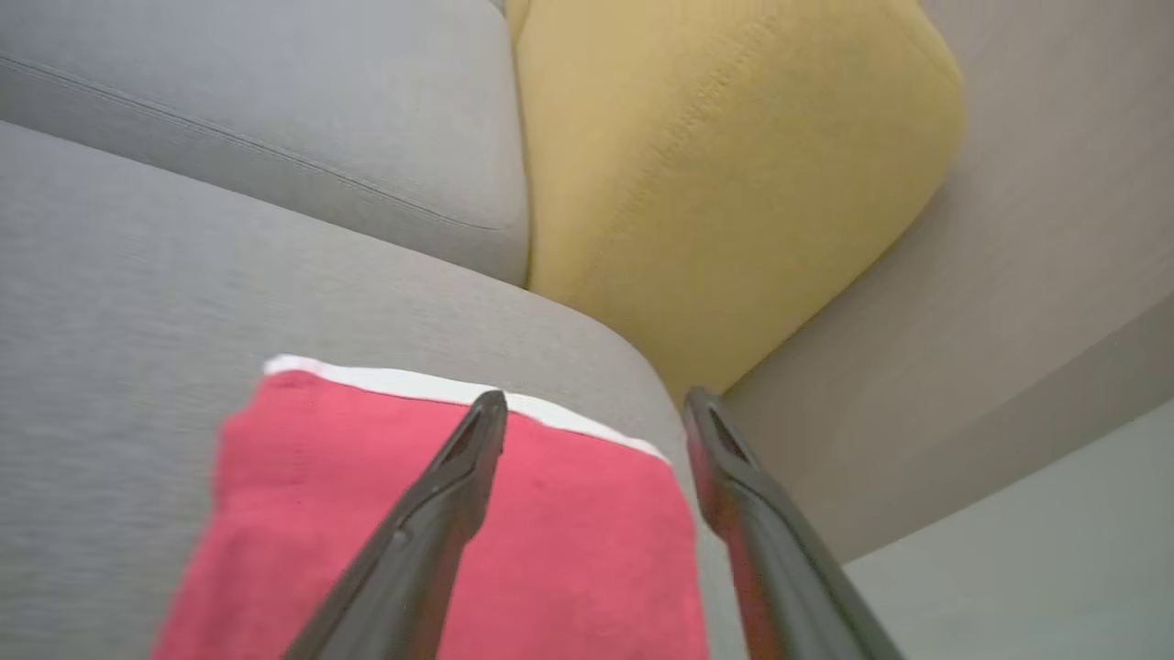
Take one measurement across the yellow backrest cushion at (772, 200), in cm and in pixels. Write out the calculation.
Physical size ≈ 41.1 cm
Opposite edges: (532, 200), (926, 200)
Size in pixels = 926 − 532 = 394 px
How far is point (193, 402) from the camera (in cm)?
16.4
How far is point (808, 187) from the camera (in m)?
0.403
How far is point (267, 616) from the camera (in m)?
0.116
